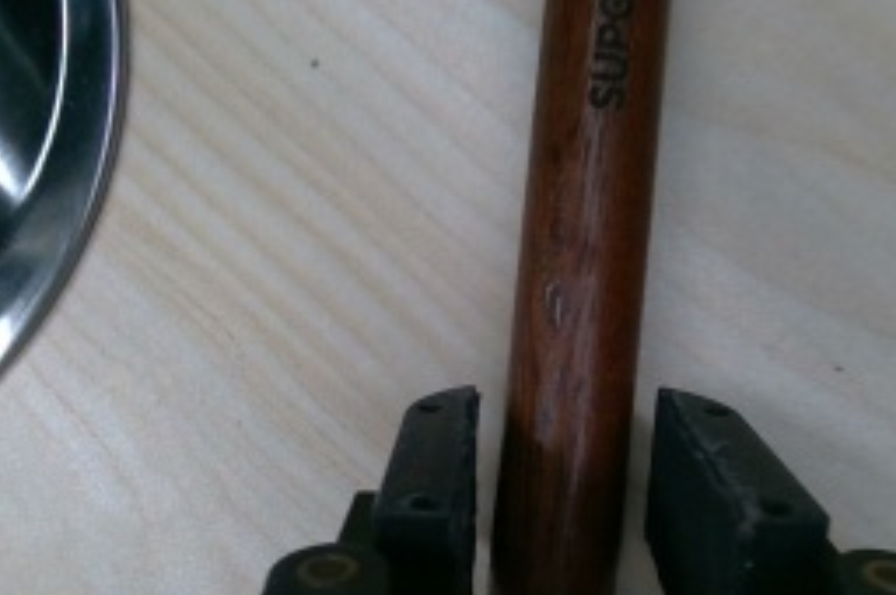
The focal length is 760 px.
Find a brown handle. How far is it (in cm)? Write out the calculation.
Pixel: (582, 271)
Edges: (519, 288), (641, 300)
Size in the image = sqrt((641 - 519)^2 + (300 - 288)^2) = 123 px
Real size ≈ 1.5 cm
Depth = focal length * real size / size in the image = 760 * 1.5 / 123 = 9.3 cm
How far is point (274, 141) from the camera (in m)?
0.124
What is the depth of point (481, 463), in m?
0.105
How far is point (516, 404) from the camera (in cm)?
9.1
